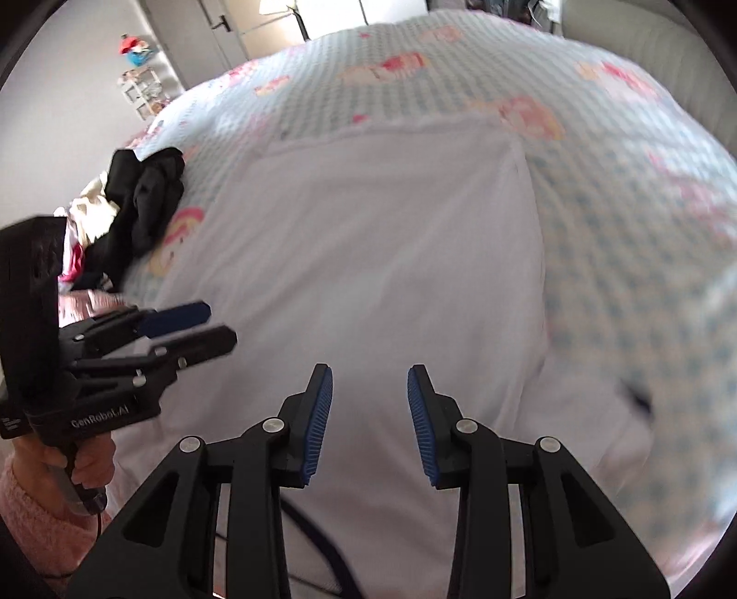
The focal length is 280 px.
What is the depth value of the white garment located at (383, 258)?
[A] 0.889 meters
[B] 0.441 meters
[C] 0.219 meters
C
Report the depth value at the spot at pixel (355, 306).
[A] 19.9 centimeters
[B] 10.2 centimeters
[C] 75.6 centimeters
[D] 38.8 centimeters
A
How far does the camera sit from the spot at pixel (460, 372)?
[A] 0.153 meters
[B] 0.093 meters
A
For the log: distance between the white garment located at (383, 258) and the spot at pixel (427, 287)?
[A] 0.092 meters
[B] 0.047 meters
B
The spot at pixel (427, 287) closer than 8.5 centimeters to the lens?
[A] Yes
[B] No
B
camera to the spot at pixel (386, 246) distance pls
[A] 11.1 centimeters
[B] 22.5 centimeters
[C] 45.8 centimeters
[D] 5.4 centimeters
B
